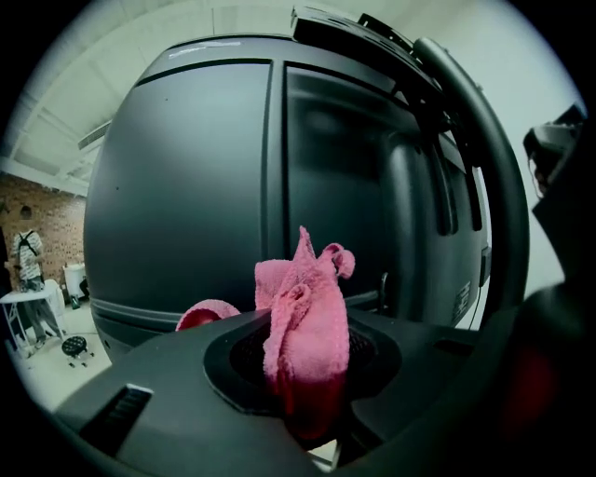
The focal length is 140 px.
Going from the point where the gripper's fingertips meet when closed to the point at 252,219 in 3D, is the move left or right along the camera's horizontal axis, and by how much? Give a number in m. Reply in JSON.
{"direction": "left", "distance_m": 0.072}

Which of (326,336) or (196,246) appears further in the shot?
(196,246)

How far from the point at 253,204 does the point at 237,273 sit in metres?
0.10

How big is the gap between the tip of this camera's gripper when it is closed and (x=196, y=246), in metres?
0.17

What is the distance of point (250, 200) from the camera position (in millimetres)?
189

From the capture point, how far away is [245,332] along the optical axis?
2.33 inches

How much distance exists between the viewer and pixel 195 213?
175 millimetres

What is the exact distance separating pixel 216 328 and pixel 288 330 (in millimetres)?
38

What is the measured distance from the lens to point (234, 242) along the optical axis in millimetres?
183

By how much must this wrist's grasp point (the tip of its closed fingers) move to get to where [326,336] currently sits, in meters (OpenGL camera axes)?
(0.006, 0.002, 0.047)

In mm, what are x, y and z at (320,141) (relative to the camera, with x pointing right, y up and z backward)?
(37, 162, -208)

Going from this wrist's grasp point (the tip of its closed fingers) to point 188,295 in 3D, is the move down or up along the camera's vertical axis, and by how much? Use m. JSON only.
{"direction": "down", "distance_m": 0.031}

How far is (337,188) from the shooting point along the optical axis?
0.21m

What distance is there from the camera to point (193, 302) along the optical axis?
164mm

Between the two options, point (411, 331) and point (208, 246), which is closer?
point (411, 331)

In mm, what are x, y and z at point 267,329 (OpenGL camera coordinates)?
(-19, -56, -75)

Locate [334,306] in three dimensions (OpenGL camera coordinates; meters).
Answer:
(0.020, -0.039, -0.072)

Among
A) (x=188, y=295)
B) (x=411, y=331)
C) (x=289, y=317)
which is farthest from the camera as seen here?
(x=188, y=295)

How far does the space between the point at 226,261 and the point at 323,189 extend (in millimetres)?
175

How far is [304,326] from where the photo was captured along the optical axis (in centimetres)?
7.0

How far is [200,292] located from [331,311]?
0.617ft

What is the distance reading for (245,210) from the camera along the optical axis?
0.616 feet

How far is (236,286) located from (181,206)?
14.5 cm

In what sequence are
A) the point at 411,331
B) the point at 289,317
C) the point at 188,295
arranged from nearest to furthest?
the point at 411,331 < the point at 289,317 < the point at 188,295

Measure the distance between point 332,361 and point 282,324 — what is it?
3.2 cm

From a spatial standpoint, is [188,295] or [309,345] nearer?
[309,345]

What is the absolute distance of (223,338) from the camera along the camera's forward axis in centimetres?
4.8
